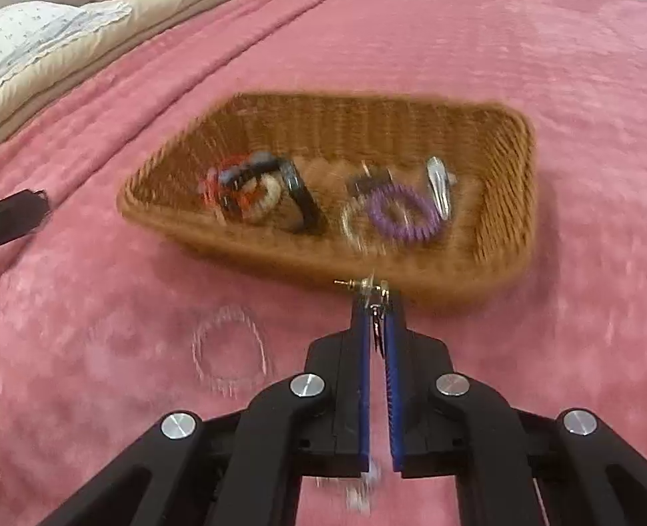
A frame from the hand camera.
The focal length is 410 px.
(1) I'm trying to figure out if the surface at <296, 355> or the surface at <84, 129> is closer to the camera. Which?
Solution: surface at <296, 355>
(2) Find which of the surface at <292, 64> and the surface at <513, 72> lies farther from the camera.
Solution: surface at <292, 64>
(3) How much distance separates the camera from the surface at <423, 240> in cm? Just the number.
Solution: 26.6
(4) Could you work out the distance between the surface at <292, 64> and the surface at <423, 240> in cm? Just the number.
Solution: 42.2
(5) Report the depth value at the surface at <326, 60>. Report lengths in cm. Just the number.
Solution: 55.5
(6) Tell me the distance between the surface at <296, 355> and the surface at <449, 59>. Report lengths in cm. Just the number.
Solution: 46.4
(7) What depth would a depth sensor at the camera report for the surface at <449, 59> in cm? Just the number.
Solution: 50.1
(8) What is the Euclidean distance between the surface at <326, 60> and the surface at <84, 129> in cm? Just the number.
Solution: 37.4
